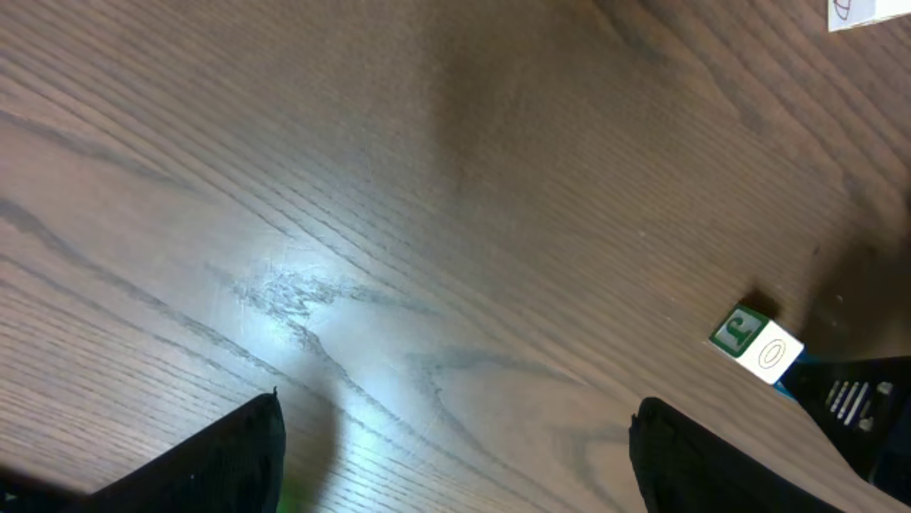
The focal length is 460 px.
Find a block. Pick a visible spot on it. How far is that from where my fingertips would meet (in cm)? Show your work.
Where the fingertips would meet: at (454, 421), depth ~ 9.5 cm
Block: at (755, 341), depth ~ 26.5 cm
Forward = object depth - fingertip depth = 26.5 - 9.5 = 17.0 cm
Right of the fingertips ~ 17.2 cm
Down from the fingertips ~ 1.5 cm
Total distance = sqrt(forward**2 + right**2 + down**2) = sqrt(17.0**2 + 17.2**2 + 1.5**2) = 24.2 cm
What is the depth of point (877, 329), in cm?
30.5
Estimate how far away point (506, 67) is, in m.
0.246
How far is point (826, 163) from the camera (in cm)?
27.6
